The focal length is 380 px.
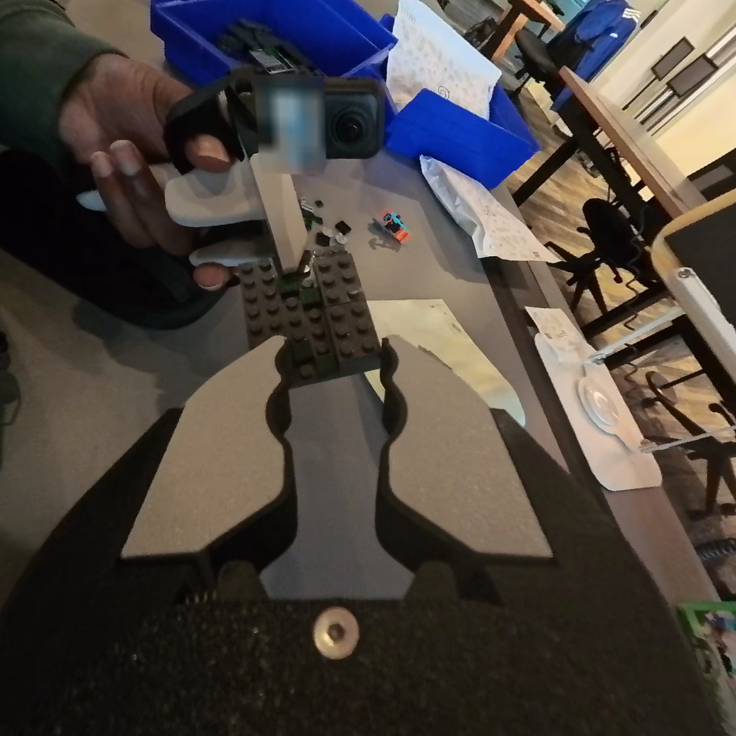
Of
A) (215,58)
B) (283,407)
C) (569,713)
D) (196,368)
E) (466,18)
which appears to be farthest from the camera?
(466,18)

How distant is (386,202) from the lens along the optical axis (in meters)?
0.55

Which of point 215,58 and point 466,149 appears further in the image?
point 466,149

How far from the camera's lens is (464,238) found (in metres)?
0.62

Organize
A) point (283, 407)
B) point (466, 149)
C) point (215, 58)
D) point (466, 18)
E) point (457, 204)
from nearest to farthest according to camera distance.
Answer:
1. point (283, 407)
2. point (215, 58)
3. point (457, 204)
4. point (466, 149)
5. point (466, 18)

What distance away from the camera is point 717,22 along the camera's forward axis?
3.94 m

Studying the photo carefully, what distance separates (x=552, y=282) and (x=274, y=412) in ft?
2.37

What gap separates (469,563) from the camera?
6.4 centimetres

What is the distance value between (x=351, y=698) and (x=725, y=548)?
5.946 feet

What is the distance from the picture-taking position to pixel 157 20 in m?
0.39

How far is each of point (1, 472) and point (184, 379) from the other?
113 mm

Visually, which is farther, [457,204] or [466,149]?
[466,149]

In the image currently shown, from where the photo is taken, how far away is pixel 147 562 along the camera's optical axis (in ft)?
0.19

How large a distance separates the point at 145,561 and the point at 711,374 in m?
1.98

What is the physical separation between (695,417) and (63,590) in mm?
3417

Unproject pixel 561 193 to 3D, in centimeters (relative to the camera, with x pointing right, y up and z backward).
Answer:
(174.8, 161.6, -366.5)

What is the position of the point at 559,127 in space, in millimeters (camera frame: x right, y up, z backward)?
(2283, 2924, -4816)

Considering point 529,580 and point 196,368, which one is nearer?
point 529,580

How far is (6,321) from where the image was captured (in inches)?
8.88

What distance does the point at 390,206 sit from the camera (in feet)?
1.79

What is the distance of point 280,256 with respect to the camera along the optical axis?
15.5 cm

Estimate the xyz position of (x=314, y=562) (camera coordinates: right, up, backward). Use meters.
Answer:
(-0.039, -0.133, -0.262)

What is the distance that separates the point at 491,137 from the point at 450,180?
0.13m
